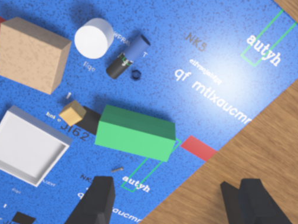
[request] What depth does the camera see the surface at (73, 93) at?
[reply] about 36.1 centimeters
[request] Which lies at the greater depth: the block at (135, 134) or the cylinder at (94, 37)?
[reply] the block
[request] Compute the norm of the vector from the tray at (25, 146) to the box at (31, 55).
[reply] about 18.2 centimeters
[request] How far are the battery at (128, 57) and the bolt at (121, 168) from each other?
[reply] about 20.1 centimeters
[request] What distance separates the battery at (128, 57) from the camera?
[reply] about 30.9 centimeters
